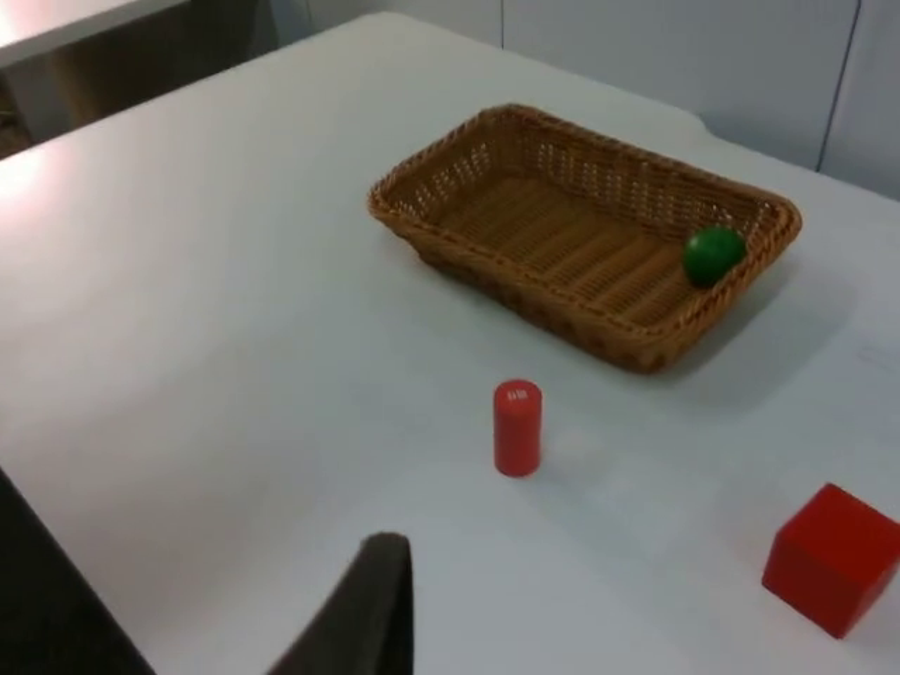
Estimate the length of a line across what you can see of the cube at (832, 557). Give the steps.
Physical span ≈ 6.5 cm
Opposite edges: (796, 609), (870, 506)
Apparent span = √((870 - 796)² + (609 - 506)²) = 127 px
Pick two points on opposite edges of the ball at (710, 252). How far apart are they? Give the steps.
Physical span ≈ 4.5 cm
Opposite edges: (687, 275), (735, 230)
Apparent span = √((735 - 687)² + (275 - 230)²) = 66 px
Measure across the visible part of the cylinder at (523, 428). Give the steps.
Physical span ≈ 2.8 cm
Opposite edges: (494, 428), (542, 428)
Apparent span = 542 - 494 = 48 px
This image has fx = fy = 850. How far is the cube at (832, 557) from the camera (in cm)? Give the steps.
Depth = focal length · physical span / apparent span = 850 · 6.5 / 127 = 43.5 cm
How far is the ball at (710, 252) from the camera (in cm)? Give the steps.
Depth = focal length · physical span / apparent span = 850 · 4.5 / 66 = 58.0 cm
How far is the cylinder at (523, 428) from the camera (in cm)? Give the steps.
Depth = focal length · physical span / apparent span = 850 · 2.8 / 48 = 49.6 cm
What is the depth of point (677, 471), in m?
0.53
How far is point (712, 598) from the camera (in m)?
0.46
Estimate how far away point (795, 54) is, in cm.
77.4
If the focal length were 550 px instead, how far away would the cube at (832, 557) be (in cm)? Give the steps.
Depth = focal length · physical span / apparent span = 550 · 6.5 / 127 = 28.1 cm
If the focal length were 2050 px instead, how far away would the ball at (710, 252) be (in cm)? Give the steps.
Depth = focal length · physical span / apparent span = 2050 · 4.5 / 66 = 139.8 cm
